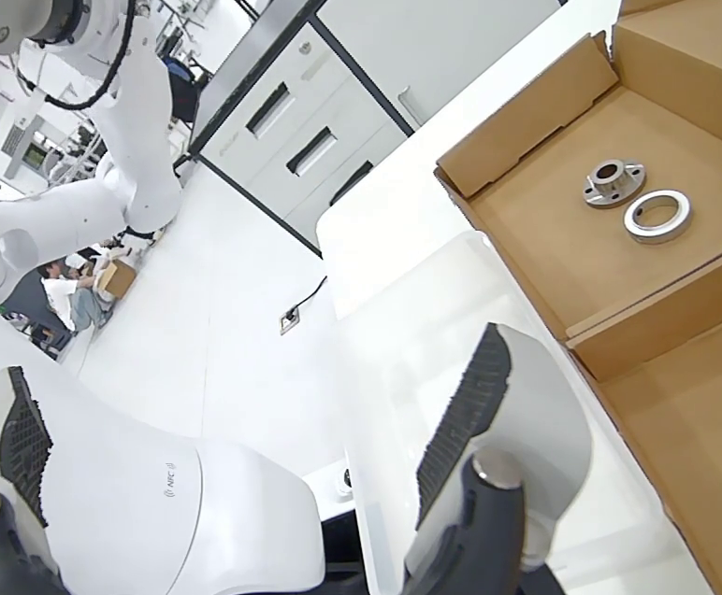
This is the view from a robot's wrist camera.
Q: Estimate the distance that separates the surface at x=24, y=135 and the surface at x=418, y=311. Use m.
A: about 5.966 m
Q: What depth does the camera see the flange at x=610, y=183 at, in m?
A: about 0.500 m
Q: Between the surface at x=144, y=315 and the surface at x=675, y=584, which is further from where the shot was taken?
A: the surface at x=144, y=315
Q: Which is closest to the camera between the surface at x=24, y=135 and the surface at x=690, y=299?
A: the surface at x=690, y=299
